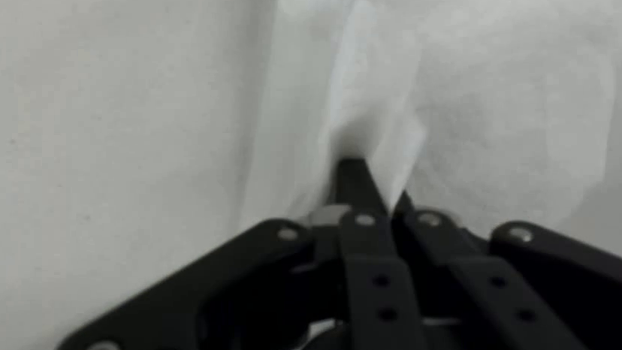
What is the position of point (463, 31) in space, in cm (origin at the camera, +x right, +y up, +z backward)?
(4.2, 4.0, -15.5)

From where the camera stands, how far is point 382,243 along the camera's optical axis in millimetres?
118

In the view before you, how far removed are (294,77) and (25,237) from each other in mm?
93

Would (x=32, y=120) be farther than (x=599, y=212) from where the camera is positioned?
No

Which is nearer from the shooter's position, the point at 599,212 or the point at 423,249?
the point at 423,249

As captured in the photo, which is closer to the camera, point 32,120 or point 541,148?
point 32,120

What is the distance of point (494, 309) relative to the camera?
94 millimetres

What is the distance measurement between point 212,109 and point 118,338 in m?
0.080

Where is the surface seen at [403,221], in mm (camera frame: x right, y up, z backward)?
(21, -11, -132)

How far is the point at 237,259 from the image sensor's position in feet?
0.364

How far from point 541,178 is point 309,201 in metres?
0.071

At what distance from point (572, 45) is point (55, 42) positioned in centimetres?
14.4

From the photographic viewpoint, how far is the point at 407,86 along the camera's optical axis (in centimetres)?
15.8

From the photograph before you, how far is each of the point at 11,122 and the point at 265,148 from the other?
0.071m

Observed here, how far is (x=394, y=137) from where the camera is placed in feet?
0.524

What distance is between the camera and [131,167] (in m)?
0.157

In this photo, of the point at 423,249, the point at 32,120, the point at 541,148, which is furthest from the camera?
the point at 541,148

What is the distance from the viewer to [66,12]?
0.137 m

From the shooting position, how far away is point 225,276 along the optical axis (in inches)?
4.13

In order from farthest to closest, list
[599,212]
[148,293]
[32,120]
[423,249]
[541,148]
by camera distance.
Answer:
1. [599,212]
2. [541,148]
3. [32,120]
4. [423,249]
5. [148,293]

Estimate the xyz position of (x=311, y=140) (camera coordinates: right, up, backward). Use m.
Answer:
(0.000, 0.010, -0.160)

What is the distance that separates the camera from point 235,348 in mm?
109

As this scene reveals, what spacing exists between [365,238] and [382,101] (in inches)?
2.00
